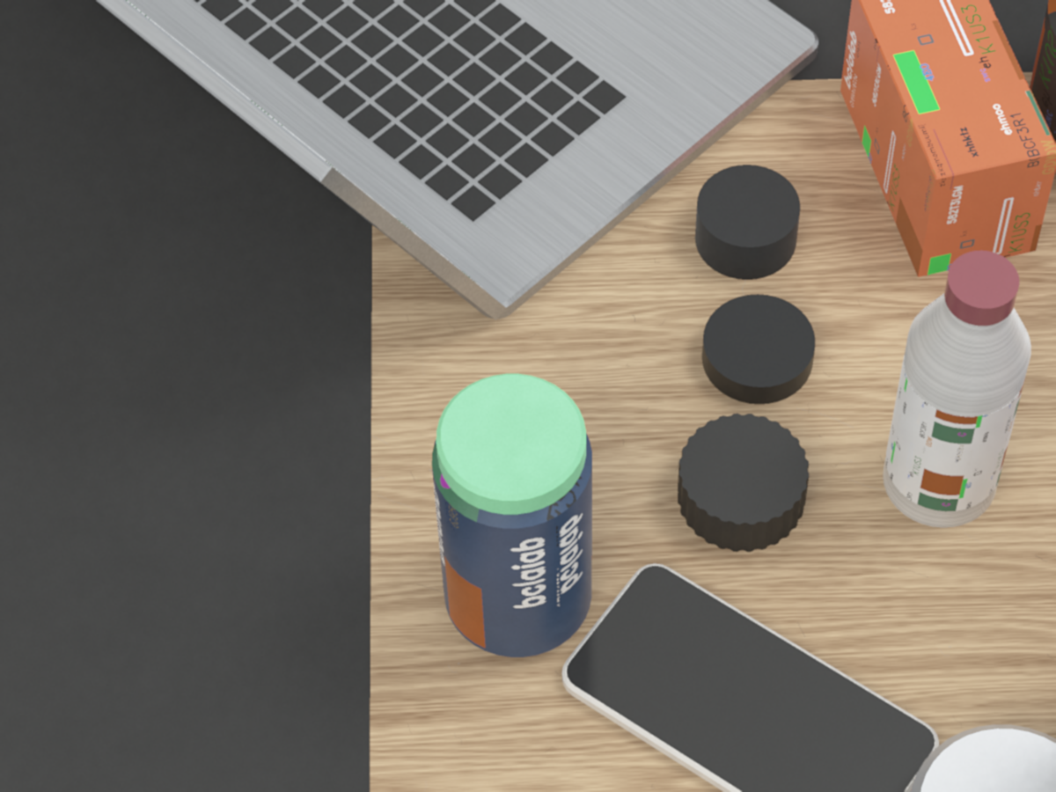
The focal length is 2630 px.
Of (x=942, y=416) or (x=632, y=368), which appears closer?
(x=942, y=416)

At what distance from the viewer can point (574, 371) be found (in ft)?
4.19

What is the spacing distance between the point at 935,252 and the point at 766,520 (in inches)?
7.07

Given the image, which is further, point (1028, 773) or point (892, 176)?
point (892, 176)

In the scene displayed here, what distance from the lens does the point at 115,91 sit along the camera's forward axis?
138.0cm

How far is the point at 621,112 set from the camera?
4.430 ft

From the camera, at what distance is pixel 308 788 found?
1.16 m

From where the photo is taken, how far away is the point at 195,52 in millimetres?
1377

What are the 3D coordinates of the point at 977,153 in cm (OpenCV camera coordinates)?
(21.3, -11.5, 124.5)

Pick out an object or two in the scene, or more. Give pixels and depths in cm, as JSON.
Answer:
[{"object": "cylinder", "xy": [747, 222], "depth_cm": 129.1}, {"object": "jar", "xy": [514, 514], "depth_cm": 108.9}]

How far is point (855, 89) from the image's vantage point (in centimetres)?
134.0

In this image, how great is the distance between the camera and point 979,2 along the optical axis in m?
1.30

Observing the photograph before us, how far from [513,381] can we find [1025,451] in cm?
28.4

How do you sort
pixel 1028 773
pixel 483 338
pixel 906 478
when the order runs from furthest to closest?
pixel 483 338 → pixel 906 478 → pixel 1028 773

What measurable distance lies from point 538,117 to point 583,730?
1.120 feet

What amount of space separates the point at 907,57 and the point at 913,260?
0.333ft

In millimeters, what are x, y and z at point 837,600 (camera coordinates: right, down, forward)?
(142, 94, 1207)

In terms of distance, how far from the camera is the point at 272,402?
1272 millimetres
